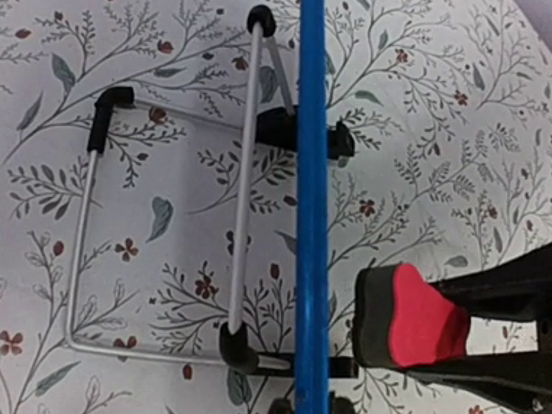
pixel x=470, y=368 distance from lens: 17 cm
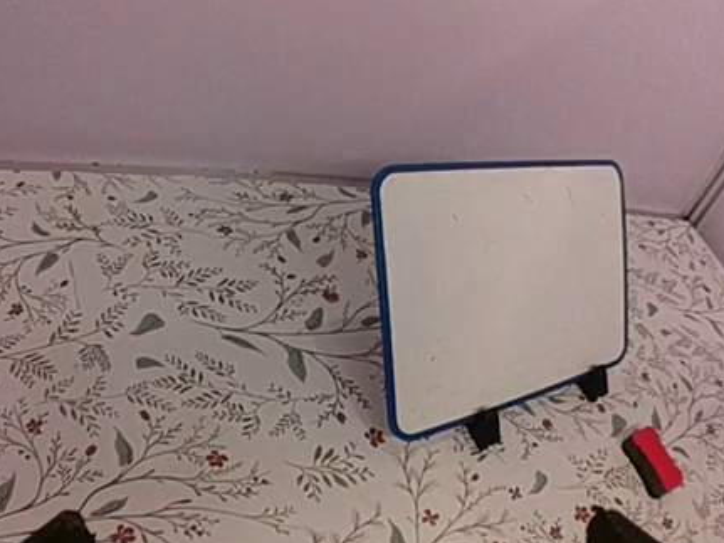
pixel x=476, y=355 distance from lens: 46 cm
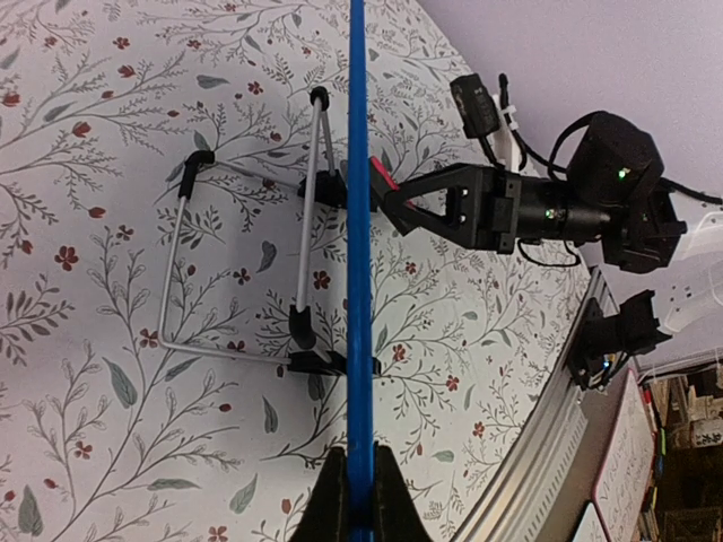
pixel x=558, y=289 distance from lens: 56 cm
